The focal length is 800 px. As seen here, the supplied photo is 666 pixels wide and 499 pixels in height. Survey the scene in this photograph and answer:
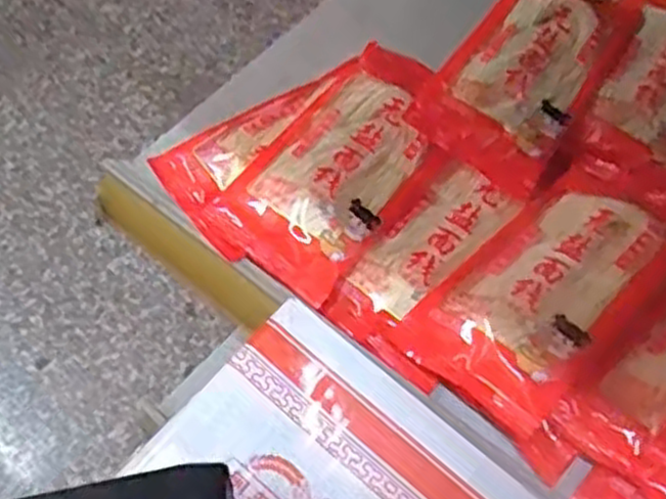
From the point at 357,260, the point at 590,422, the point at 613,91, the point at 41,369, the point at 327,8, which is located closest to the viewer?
the point at 590,422

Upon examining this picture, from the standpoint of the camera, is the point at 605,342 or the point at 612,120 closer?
the point at 605,342

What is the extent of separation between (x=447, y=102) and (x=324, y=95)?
0.068m

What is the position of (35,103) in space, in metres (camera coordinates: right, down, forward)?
(-0.409, -0.200, 1.104)

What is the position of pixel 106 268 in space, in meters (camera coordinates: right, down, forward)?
(-0.276, 0.023, 0.982)

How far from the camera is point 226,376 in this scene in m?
0.316

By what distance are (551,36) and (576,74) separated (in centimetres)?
2.7

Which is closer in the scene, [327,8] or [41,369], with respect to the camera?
[327,8]

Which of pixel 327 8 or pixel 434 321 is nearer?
pixel 434 321

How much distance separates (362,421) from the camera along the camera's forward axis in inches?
12.27

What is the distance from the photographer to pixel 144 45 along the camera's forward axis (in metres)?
1.137

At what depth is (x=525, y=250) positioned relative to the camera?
40.7 cm

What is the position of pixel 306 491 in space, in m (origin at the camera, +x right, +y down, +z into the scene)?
(-0.010, 0.090, 0.300)

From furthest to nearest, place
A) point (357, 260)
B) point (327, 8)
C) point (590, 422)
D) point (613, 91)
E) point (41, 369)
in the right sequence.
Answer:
point (41, 369) → point (327, 8) → point (613, 91) → point (357, 260) → point (590, 422)

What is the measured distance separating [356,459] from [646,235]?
196 mm

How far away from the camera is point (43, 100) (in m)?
1.108

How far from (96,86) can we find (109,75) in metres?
0.024

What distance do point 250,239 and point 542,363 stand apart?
6.23 inches

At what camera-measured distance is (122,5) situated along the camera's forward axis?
118.0 cm

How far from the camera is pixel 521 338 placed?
366 millimetres

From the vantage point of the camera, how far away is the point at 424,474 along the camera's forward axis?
1.006 ft

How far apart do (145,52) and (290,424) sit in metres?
0.925

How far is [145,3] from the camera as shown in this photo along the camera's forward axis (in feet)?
3.835
